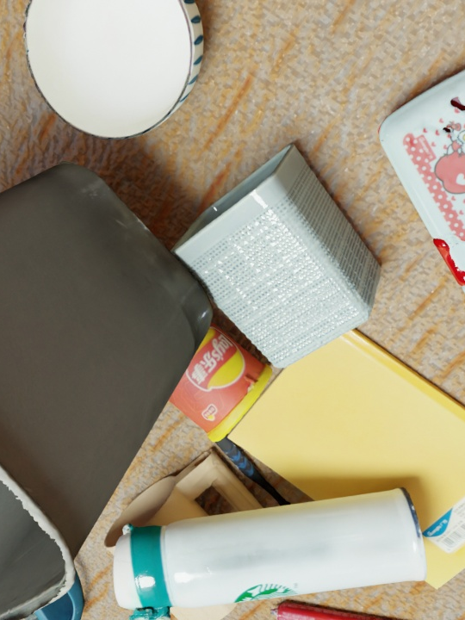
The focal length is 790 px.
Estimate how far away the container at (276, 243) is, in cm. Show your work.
Edges: (228, 191), (340, 336)
Physical span ≈ 12.2 cm
Span in pixels = √((340 − 228)² + (336 − 191)²) = 183 px
Depth = focal length × physical span ÷ span in pixels = 790 × 12.2 ÷ 183 = 52.7 cm
